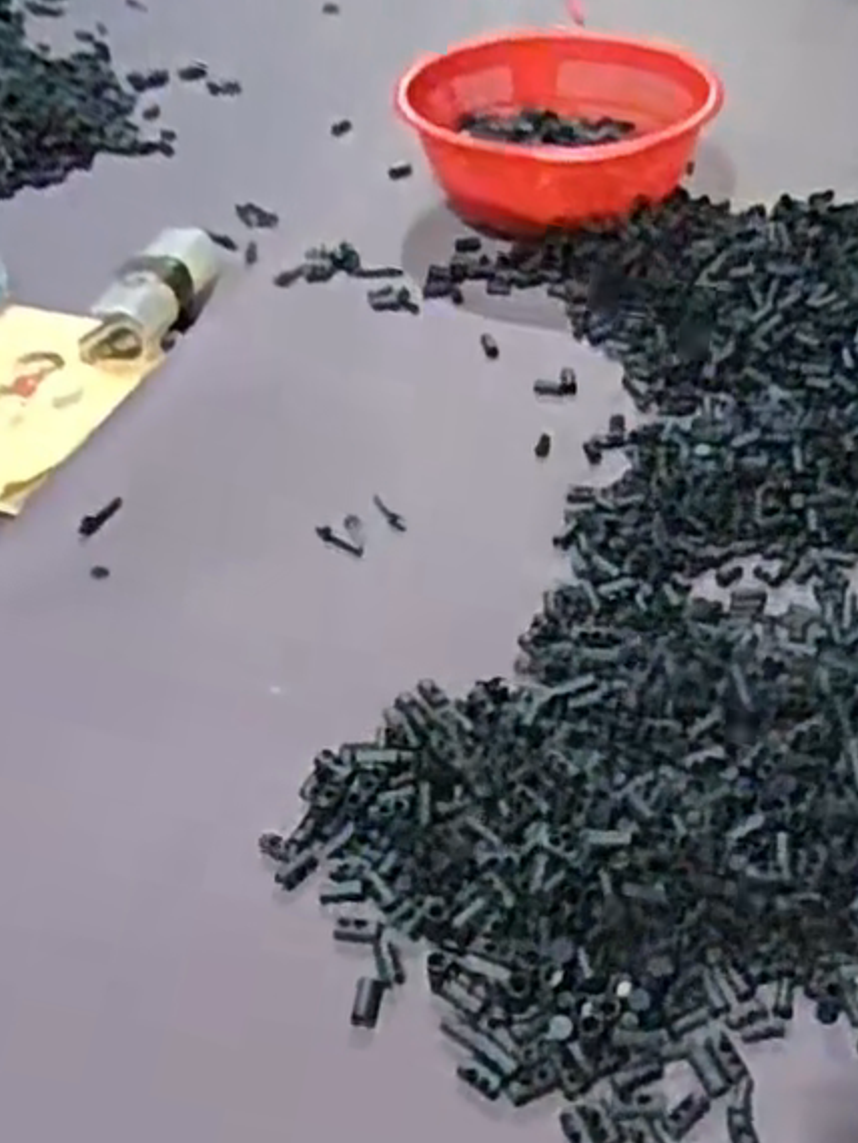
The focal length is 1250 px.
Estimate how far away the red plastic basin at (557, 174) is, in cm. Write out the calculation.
Edge pixels: (397, 113), (721, 97)
True size ≈ 25.4 cm
Size in pixels = √((721 - 397)² + (113 - 97)²) = 324 px
Depth = focal length · true size / size in pixels = 1250 · 25.4 / 324 = 98.0 cm
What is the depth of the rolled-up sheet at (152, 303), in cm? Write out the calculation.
Edge pixels: (88, 360), (212, 236)
True size ≈ 12.3 cm
Size in pixels = √((212 - 88)² + (360 - 236)²) = 175 px
Depth = focal length · true size / size in pixels = 1250 · 12.3 / 175 = 87.9 cm
